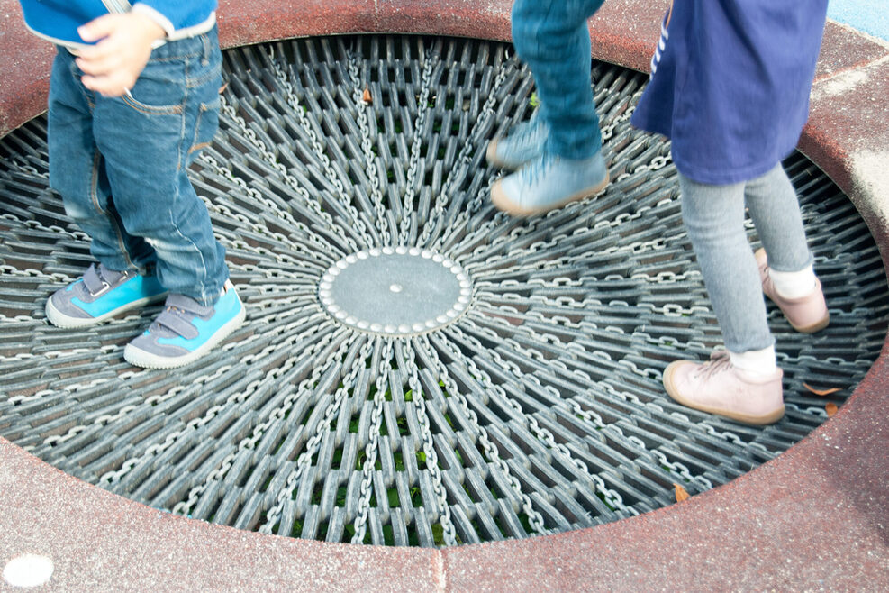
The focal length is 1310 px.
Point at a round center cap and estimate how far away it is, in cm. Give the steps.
Pixel: (395, 290)
Edges: (318, 290), (471, 290)
Apparent span = 471 − 318 = 153 px
True span ≈ 24.8 cm
Depth = focal length × true span / apparent span = 1310 × 24.8 / 153 = 212.3 cm
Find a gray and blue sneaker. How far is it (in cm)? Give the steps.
Pixel: (101, 296)
Edges: (46, 311), (158, 282)
Apparent span = √((158 − 46)² + (311 − 282)²) = 116 px
True span ≈ 17.5 cm
Depth = focal length × true span / apparent span = 1310 × 17.5 / 116 = 197.6 cm
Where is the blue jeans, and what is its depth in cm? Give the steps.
Pixel: (142, 166)
Edges: (153, 52), (169, 290)
Apparent span = √((169 − 153)² + (290 − 52)²) = 239 px
True span ≈ 32.4 cm
Depth = focal length × true span / apparent span = 1310 × 32.4 / 239 = 177.6 cm
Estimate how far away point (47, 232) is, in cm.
214.2
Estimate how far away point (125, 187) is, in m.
1.766
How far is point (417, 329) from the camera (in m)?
2.058
